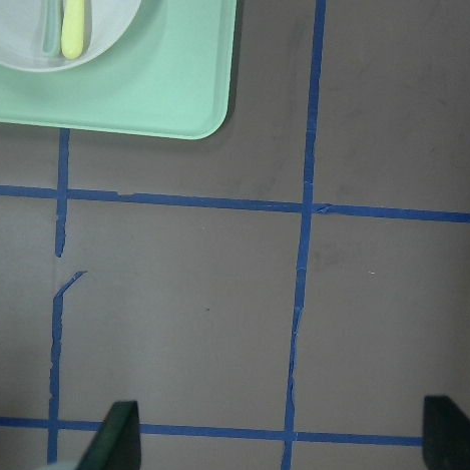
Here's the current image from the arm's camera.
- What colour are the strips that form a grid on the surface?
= Blue
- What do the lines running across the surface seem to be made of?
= Adhesive tape
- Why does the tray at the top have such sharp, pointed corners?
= Its visible corner is actually rounded.
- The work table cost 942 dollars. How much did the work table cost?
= The work table cost 942 dollars.
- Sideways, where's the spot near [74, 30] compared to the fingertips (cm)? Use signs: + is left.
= 17.6
